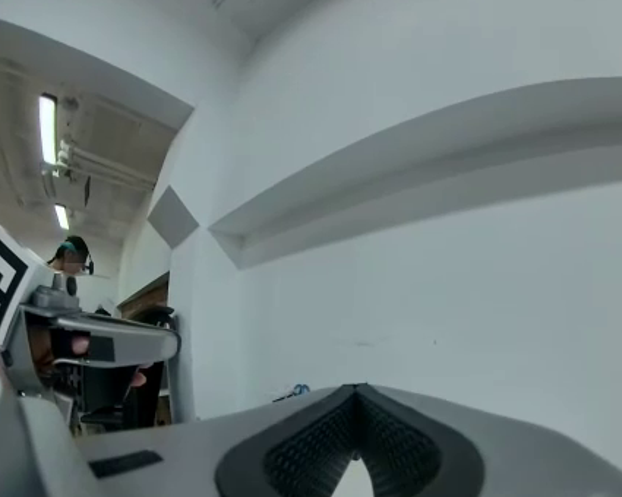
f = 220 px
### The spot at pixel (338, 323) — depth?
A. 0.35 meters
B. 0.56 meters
B

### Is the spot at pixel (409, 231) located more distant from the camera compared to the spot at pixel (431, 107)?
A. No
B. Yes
B

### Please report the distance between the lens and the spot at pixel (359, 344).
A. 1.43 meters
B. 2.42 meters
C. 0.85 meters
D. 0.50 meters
D

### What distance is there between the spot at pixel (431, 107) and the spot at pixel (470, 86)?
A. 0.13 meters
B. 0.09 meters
B

